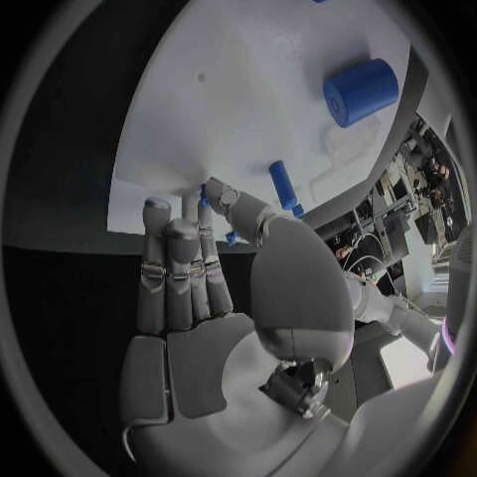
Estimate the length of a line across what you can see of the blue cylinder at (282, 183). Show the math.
Actual size: about 3.9 cm
Edges: (275, 162), (291, 207)
Size in pixels = sqrt((291 - 275)^2 + (207 - 162)^2) = 48 px
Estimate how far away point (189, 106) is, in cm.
6.3
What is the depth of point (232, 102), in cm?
6.9
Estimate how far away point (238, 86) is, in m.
0.061
